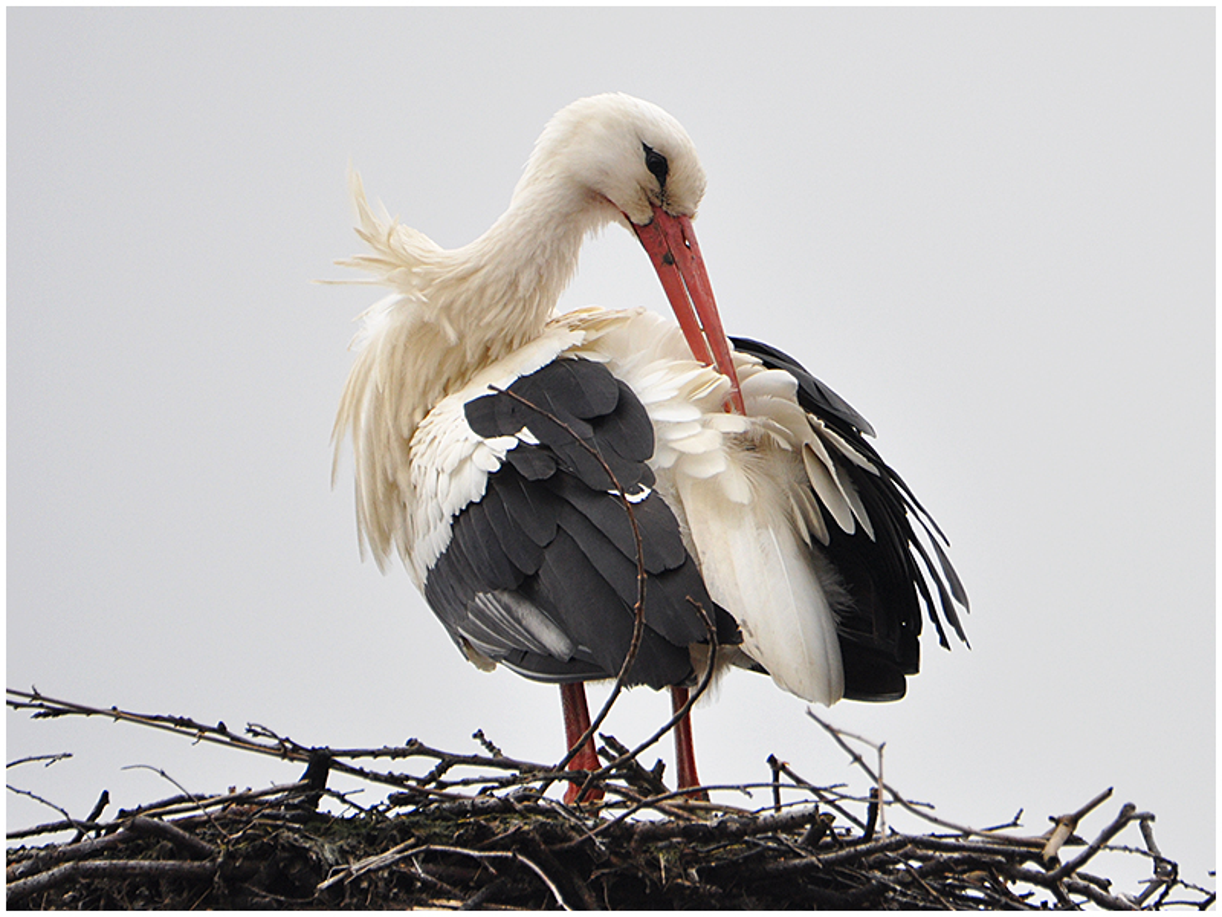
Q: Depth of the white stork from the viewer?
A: Around 1.40 metres.
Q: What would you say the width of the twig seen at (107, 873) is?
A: Around 0.01 metres.
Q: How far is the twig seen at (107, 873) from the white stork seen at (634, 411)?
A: Around 0.49 metres.
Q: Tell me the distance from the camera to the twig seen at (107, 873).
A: Around 1.18 metres.
